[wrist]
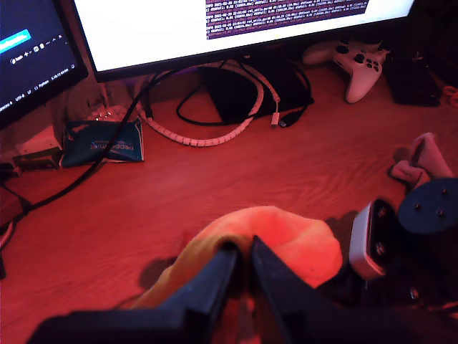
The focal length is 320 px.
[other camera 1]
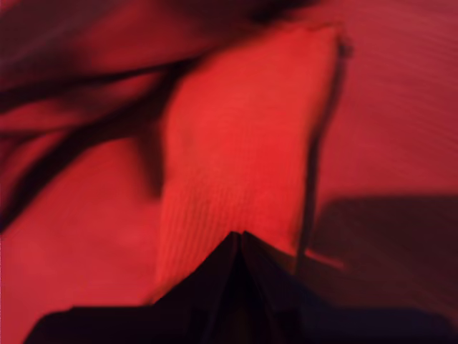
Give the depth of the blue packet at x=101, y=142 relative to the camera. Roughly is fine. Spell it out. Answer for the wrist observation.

Four hundred eighty-four millimetres.

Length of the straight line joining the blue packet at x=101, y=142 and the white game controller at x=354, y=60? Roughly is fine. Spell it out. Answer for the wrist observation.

Four hundred seventy-nine millimetres.

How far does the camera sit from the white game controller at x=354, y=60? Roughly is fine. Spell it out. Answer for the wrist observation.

Six hundred nineteen millimetres.

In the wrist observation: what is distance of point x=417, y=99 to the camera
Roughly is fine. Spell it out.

Six hundred eighteen millimetres.

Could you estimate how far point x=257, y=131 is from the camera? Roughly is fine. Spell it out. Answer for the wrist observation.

Five hundred sixty-three millimetres.

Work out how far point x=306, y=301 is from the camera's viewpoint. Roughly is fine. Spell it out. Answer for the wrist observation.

Eighty-two millimetres.

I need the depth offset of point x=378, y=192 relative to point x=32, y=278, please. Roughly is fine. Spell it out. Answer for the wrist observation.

One hundred twelve millimetres.

